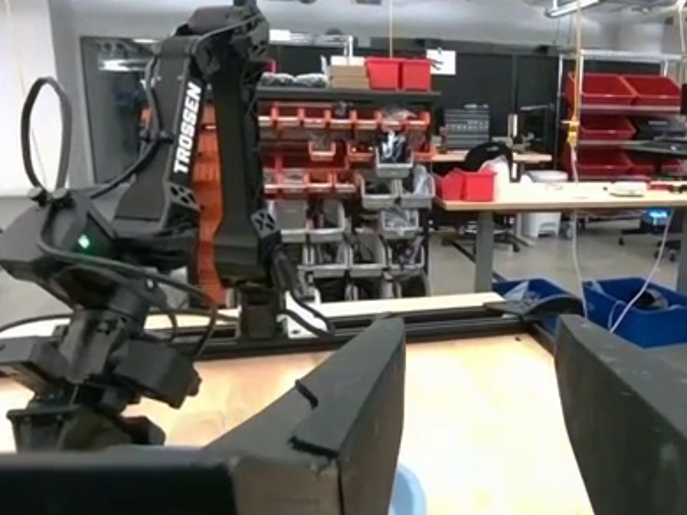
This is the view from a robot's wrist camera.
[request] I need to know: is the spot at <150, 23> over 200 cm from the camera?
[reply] Yep.
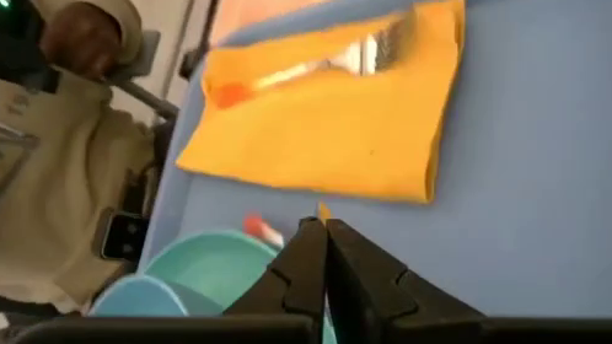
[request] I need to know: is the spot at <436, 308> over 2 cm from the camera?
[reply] Yep.
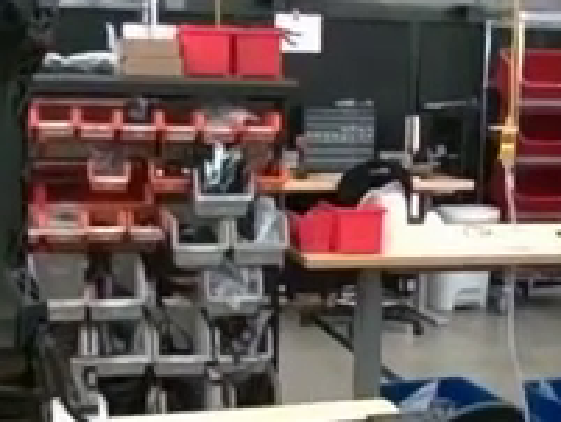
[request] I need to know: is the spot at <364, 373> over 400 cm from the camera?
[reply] Nope.
